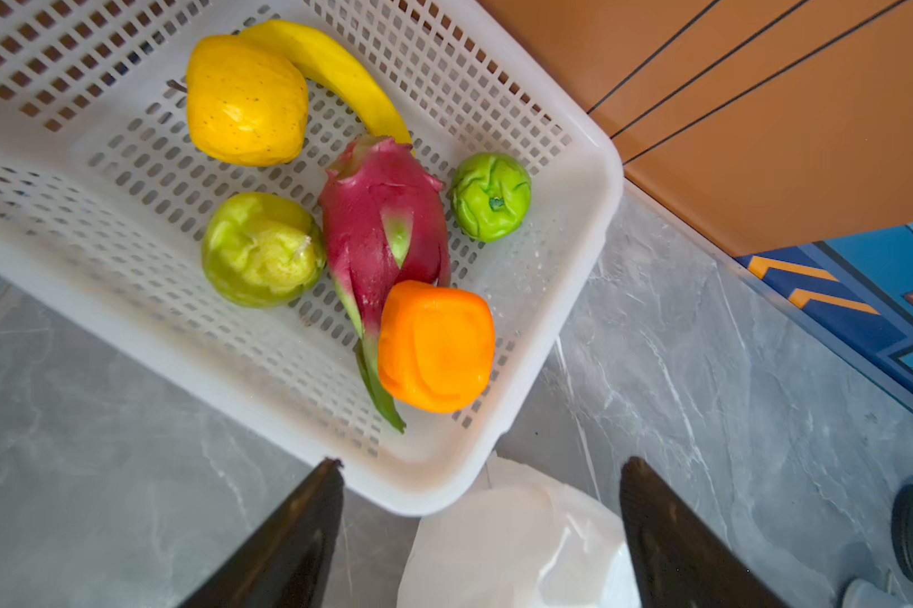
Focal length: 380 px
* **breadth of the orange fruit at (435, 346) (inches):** 2.7
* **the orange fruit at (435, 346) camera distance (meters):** 0.207
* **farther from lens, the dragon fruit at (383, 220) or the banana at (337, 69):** banana
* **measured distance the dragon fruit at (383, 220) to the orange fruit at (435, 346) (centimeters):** 7.7
